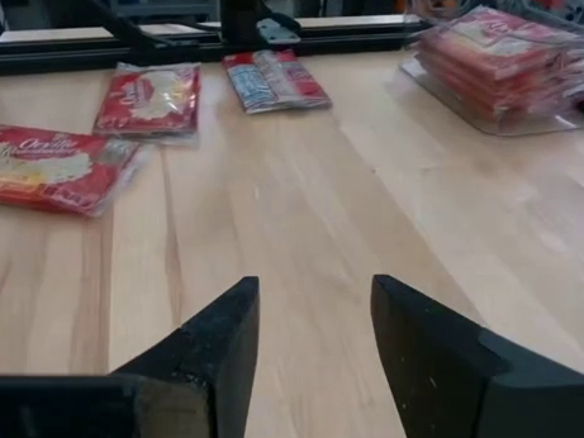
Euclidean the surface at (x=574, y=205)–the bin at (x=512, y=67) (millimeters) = 153
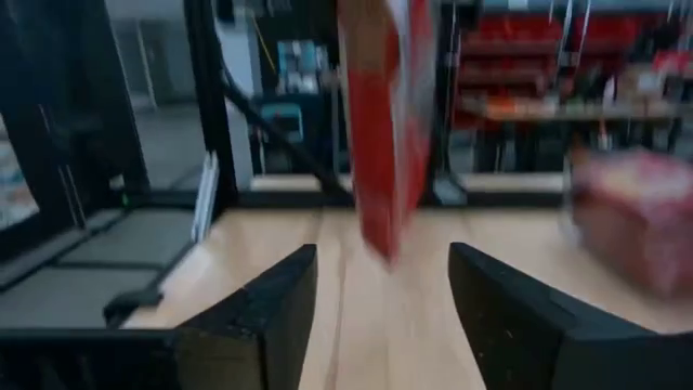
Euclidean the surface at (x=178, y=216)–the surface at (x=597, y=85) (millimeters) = 3555
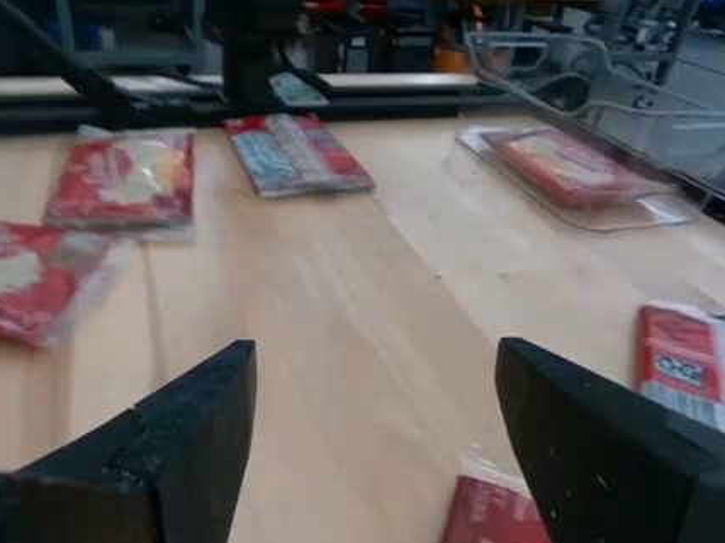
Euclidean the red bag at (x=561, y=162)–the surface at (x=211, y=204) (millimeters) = 320
